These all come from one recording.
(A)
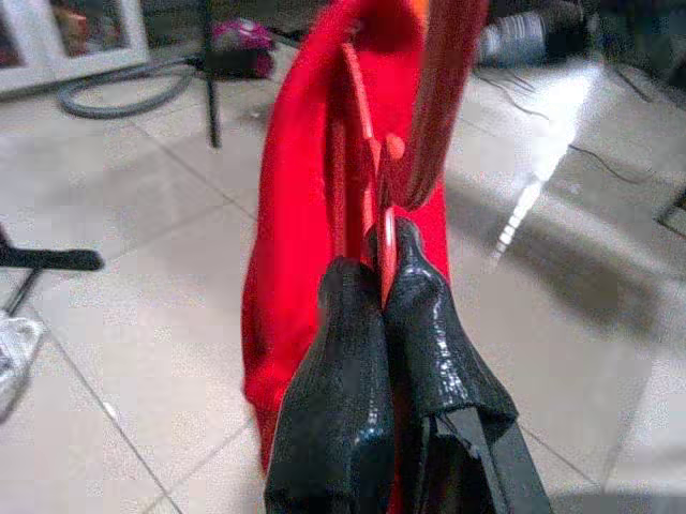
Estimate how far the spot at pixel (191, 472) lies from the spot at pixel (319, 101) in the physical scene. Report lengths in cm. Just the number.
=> 78.1
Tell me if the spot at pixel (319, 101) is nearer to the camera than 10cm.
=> No
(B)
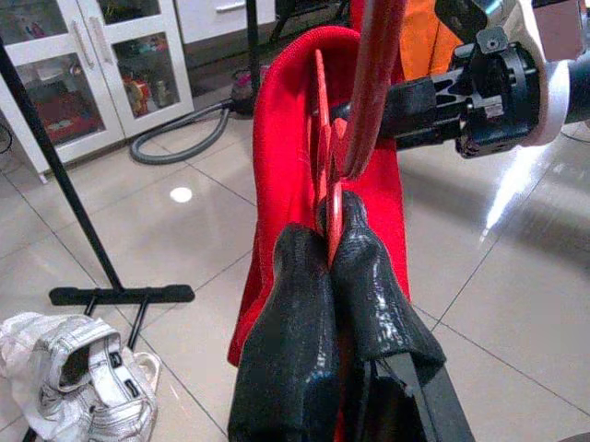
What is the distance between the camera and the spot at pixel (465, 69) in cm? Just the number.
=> 19.0
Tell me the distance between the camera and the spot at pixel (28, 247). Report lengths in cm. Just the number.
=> 114.1
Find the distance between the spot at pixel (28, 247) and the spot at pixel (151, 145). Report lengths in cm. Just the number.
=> 61.1
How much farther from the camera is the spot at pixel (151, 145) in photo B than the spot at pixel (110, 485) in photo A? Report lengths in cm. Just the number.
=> 83.7
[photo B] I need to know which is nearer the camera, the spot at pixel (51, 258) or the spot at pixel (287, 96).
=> spot at pixel (287, 96)
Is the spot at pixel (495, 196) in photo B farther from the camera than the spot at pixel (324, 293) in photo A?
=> Yes
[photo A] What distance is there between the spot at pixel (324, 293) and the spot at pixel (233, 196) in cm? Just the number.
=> 122.1
